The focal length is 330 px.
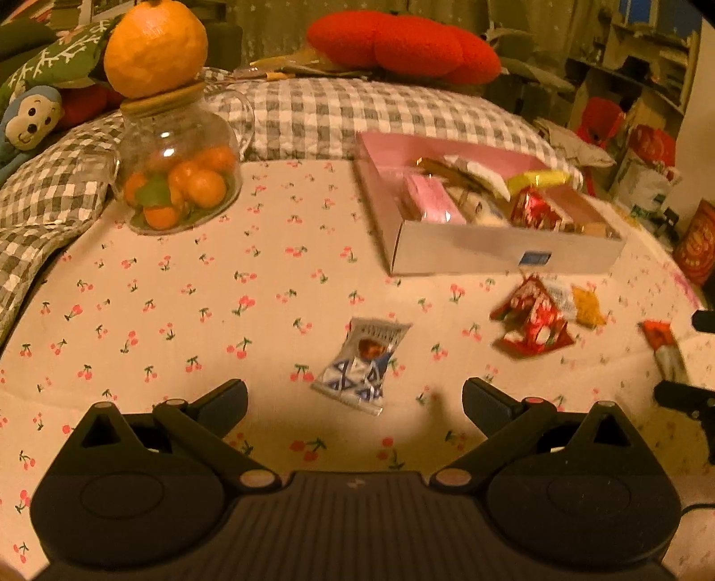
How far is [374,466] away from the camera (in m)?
0.153

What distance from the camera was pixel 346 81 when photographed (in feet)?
1.460

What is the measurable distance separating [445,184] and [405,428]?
9.92 inches

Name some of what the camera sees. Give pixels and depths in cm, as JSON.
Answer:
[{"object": "white-and-orange sachet", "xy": [576, 304], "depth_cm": 22.5}, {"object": "blue-and-white snack packet", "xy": [364, 364], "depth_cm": 17.8}, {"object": "red wrapper", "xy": [531, 320], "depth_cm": 18.7}, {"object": "pink box", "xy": [491, 250], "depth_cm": 23.8}, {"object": "counter", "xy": [178, 313], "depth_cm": 20.9}]

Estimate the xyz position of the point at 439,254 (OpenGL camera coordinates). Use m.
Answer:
(0.062, 0.035, -0.235)

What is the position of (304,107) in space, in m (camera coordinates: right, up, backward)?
(-0.061, 0.241, -0.355)

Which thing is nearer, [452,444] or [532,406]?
[532,406]

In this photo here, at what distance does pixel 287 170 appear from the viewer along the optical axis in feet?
1.153

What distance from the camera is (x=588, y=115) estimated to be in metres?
1.090

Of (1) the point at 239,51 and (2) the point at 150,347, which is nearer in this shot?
(2) the point at 150,347

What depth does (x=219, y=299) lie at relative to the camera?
0.723ft

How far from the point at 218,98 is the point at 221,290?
0.307m

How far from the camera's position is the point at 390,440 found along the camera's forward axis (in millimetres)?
163

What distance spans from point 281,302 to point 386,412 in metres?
0.103

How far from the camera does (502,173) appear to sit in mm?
398

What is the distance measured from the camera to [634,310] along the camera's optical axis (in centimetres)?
24.7

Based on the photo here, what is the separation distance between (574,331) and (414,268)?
0.140m

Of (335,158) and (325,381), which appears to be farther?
(335,158)
